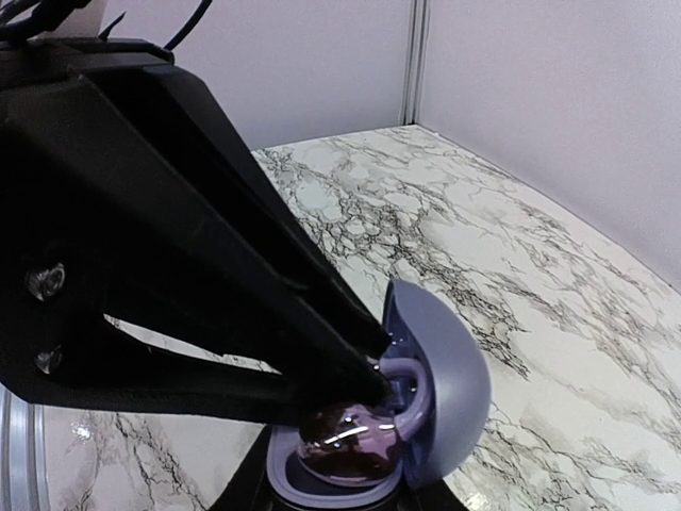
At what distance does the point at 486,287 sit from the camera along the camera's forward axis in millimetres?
359

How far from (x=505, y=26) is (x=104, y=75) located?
2.290ft

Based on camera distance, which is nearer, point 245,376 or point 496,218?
point 245,376

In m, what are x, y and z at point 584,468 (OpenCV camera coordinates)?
(0.191, 0.163, 0.198)

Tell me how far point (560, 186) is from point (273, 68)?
55.4 centimetres

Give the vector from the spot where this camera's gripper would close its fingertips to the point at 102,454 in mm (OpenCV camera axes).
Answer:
(-168, 95, 111)

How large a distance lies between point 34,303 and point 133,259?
0.02 metres

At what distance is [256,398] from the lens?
65 millimetres

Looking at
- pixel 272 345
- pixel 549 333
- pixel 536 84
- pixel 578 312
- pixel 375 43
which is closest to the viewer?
pixel 272 345

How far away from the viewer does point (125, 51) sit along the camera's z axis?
71 millimetres

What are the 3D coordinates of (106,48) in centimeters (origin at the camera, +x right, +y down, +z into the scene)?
(-5.3, -4.8, 6.6)

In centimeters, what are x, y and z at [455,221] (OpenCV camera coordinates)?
(16.0, -4.0, 45.5)

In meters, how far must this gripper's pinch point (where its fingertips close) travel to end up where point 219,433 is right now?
0.18

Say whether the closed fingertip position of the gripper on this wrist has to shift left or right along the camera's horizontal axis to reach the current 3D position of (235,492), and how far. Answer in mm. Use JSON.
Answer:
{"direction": "left", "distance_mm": 20}

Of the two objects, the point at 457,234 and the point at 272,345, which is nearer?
the point at 272,345

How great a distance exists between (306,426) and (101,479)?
0.23 m

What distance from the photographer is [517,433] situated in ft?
0.75

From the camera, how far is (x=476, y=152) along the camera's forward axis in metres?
0.69

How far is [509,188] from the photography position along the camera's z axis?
541mm

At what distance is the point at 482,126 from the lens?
2.146ft

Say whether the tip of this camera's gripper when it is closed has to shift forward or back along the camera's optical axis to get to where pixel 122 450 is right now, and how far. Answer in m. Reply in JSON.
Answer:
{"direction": "forward", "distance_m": 0.116}

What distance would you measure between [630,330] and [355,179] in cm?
42.1

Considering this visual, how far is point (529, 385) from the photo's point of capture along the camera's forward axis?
26.3 cm

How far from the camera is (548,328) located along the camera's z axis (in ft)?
1.02

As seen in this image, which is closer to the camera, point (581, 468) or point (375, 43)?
point (581, 468)

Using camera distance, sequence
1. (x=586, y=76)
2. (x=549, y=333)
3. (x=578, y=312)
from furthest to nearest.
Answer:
1. (x=586, y=76)
2. (x=578, y=312)
3. (x=549, y=333)
